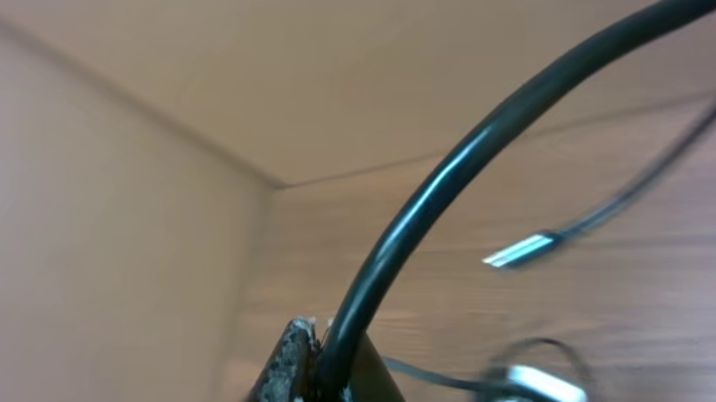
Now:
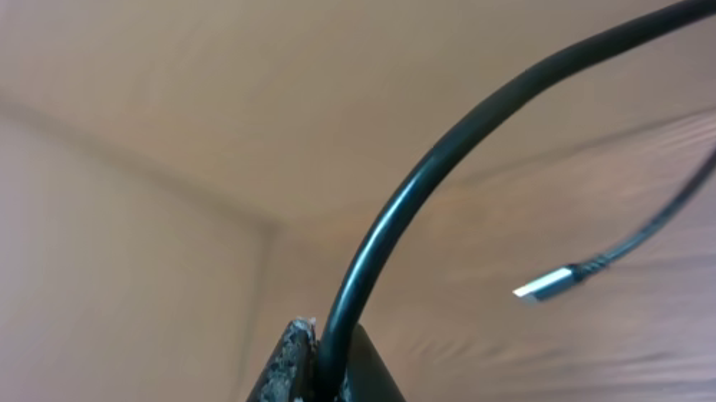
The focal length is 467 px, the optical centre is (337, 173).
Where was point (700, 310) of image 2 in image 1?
out of view
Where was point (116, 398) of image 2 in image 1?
[111, 342]
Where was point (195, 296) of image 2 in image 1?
[200, 241]
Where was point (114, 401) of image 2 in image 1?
[108, 344]
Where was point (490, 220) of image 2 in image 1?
[551, 174]
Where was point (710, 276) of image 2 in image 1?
out of view
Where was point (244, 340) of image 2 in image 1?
[248, 292]
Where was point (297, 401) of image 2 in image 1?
on the gripper
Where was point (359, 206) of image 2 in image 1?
[392, 154]
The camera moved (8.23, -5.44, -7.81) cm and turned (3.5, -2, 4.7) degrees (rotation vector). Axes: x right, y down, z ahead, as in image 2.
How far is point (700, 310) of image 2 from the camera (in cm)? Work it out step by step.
Same point in image 1: out of view, so can't triangulate
Depth ≈ 44.6 cm
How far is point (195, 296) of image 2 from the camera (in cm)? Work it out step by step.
Same point in image 1: (200, 241)
Lens distortion: small
Corrected for the turn = (200, 241) rotated by (-3.5, 2, -4.7) degrees = (223, 280)
Disparity in x = 223 - 195 = 28 px
Pixels from centre = 223 - 337 = -114 px
Depth = (focal length × move right - pixels from centre × move ahead) / disparity = (467 × 8.23 - (-114) × (-7.81)) / 28 = (3843.41 - 890.34) / 28 = 2953.07 / 28 = 105.5 cm
